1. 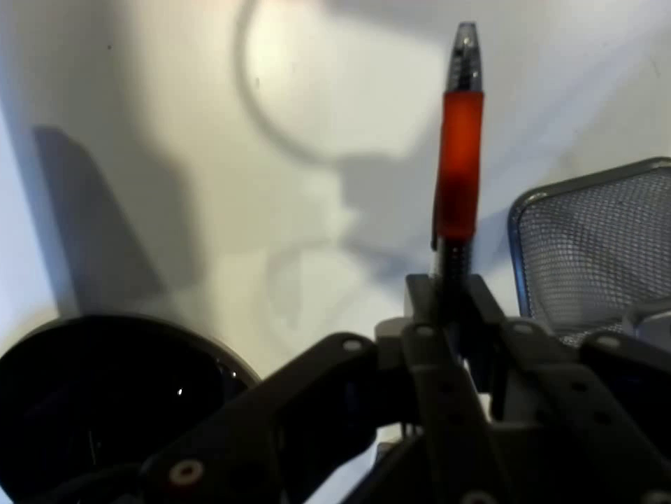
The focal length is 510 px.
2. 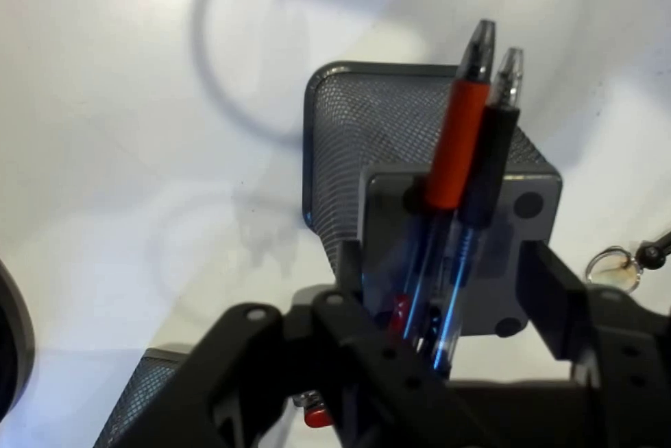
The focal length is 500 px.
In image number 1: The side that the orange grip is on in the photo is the right.
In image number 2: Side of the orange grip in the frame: right.
